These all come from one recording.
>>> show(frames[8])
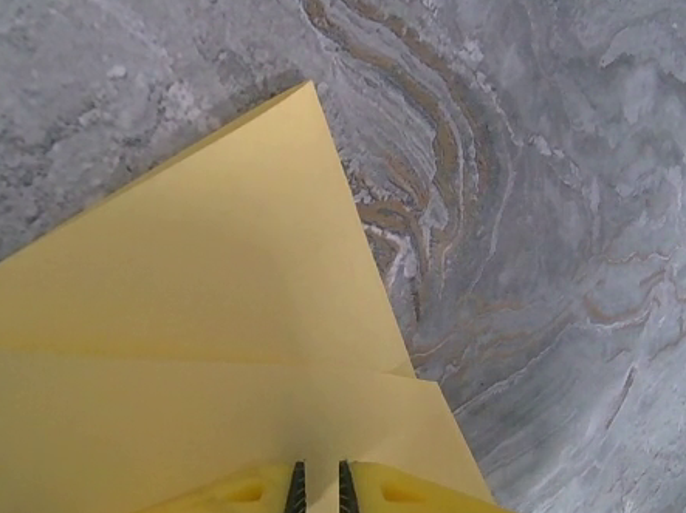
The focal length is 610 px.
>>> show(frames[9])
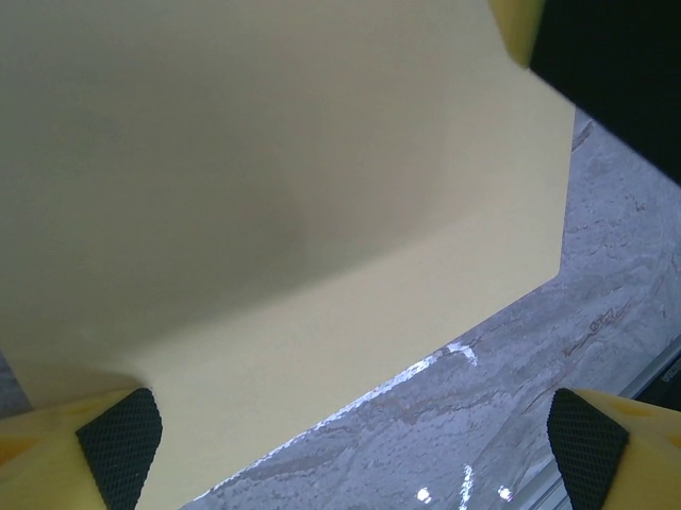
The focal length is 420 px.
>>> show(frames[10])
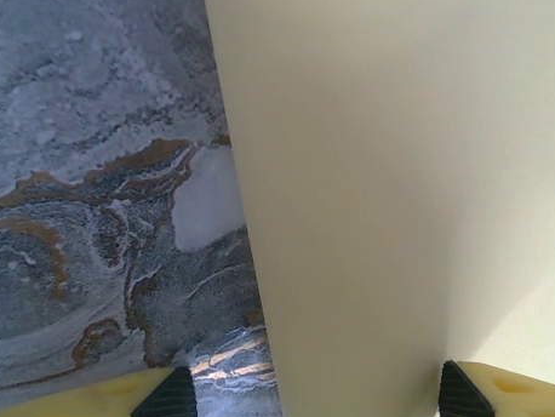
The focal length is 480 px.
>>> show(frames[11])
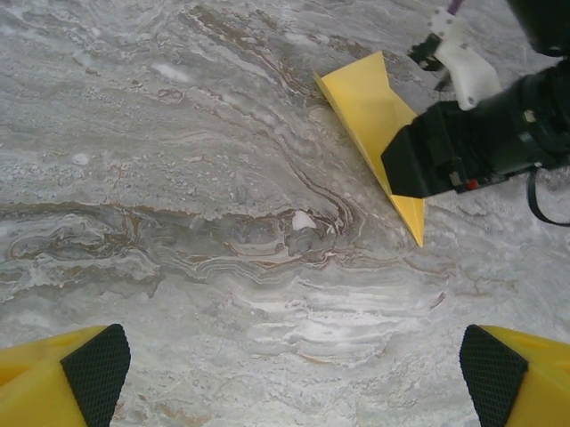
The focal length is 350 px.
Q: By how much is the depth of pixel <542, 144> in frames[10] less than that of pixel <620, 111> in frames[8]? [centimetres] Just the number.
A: 6.9
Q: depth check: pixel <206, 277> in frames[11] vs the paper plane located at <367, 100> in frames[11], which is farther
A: paper plane located at <367, 100> in frames[11]
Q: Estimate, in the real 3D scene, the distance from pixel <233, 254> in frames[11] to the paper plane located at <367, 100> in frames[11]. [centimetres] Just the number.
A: 21.1
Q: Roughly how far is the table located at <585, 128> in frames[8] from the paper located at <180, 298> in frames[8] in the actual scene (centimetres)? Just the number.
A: 11.8
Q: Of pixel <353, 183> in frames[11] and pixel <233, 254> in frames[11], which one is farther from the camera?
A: pixel <353, 183> in frames[11]
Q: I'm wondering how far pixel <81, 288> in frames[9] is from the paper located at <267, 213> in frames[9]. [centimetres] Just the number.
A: 4.1
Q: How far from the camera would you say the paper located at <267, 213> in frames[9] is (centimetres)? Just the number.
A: 9.8
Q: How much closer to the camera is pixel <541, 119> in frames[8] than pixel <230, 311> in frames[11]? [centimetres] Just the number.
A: 11.8
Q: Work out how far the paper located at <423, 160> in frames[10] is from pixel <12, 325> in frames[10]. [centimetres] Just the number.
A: 7.8
